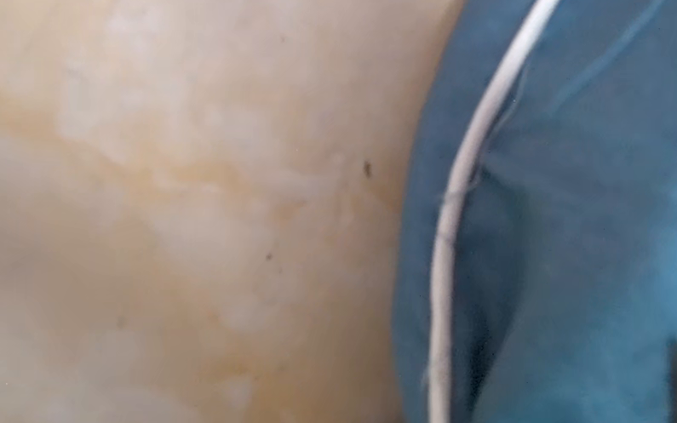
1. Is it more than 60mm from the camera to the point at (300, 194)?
Yes
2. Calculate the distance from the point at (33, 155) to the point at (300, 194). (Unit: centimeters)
Roughly 3.7cm in a straight line.
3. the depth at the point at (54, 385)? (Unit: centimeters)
Close to 8.8cm.
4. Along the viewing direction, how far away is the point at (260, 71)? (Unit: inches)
The camera is 3.7in from the point at (260, 71).
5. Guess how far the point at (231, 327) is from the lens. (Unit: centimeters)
The point at (231, 327) sits about 9.5cm away.
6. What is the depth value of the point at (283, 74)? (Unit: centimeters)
Looks like 9.5cm.
